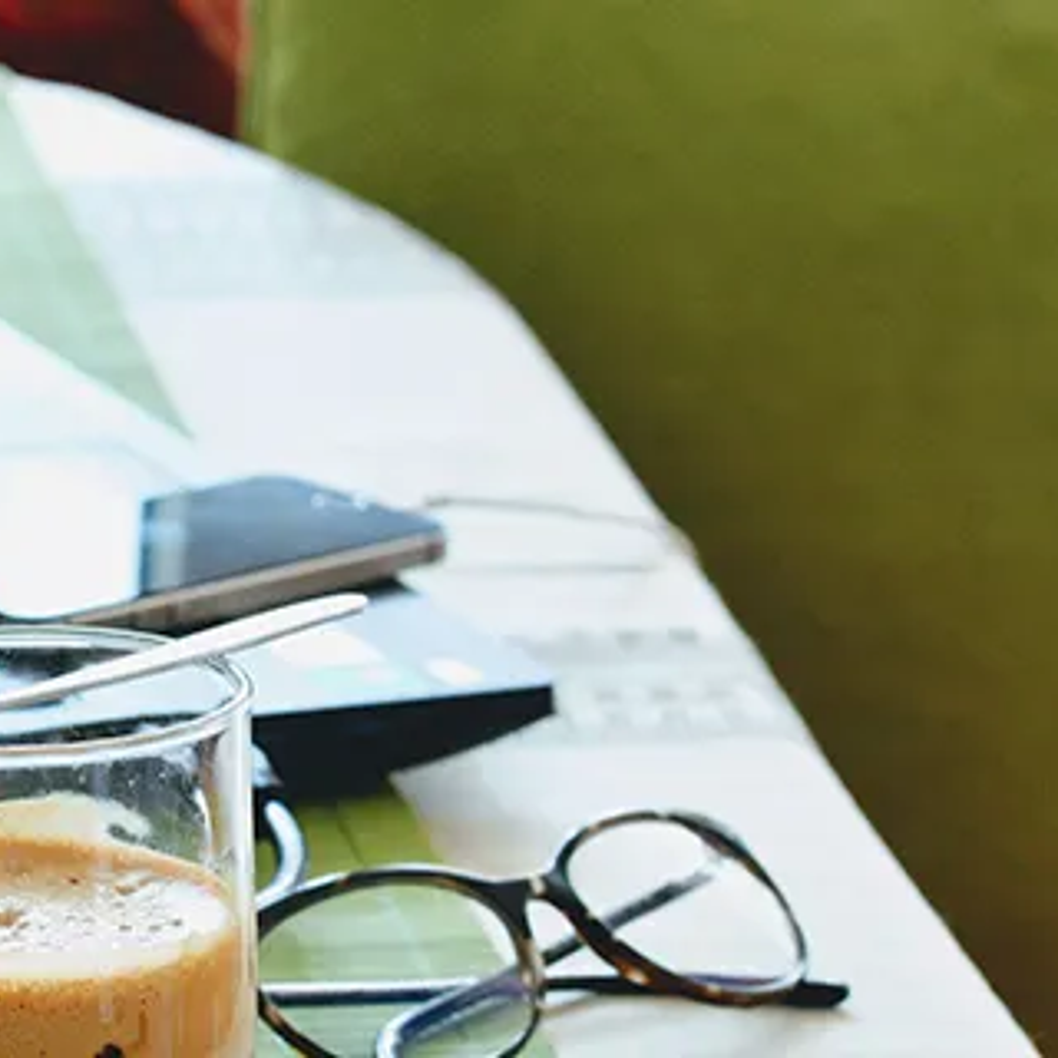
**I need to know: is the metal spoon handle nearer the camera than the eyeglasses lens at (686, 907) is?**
yep

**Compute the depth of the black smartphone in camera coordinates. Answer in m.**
Approximately 1.10 meters.

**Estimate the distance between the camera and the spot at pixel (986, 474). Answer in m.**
Approximately 1.44 meters.

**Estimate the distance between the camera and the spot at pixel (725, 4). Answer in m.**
Depth: 1.47 meters.

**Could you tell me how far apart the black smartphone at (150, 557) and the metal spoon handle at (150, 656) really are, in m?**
~0.23 meters

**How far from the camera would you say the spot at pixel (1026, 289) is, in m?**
Maybe 1.43 meters.

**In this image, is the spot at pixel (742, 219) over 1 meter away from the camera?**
yep

